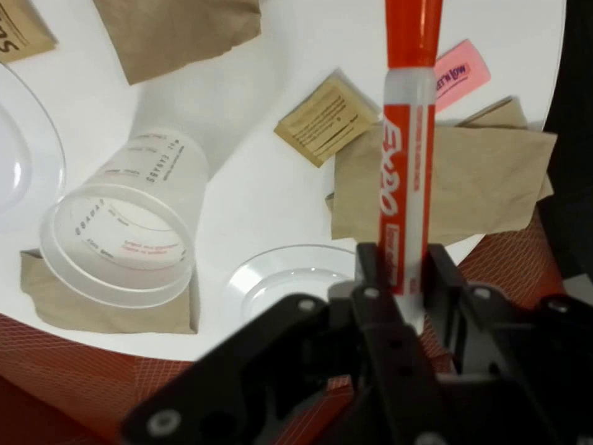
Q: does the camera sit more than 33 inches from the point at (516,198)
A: no
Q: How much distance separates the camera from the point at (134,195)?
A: I'd estimate 0.267 meters.
